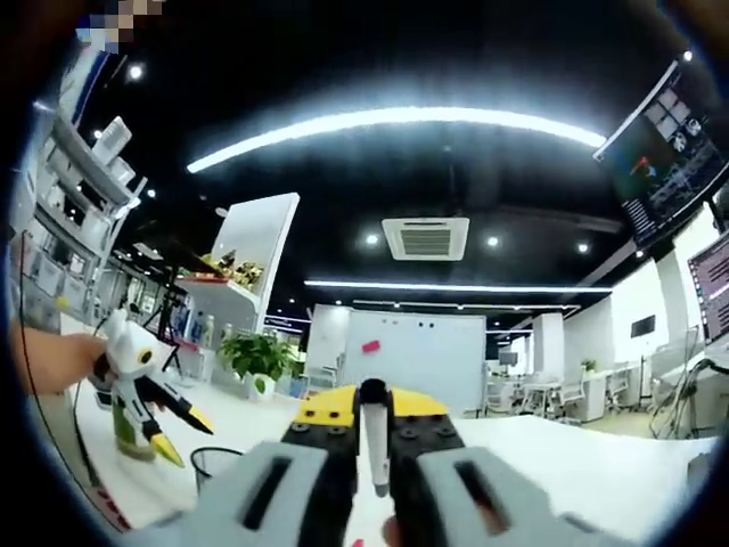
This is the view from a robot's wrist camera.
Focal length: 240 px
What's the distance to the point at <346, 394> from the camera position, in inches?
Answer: About 3.8 in from the camera.
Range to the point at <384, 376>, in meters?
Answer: About 1.378 m.
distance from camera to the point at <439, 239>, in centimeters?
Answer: The camera is 270.0 cm from the point at <439, 239>.
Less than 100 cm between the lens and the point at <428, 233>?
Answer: no
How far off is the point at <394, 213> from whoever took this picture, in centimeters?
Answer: 307.7 cm, roughly.
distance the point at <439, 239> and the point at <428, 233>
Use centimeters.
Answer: Looks like 19.0 cm.
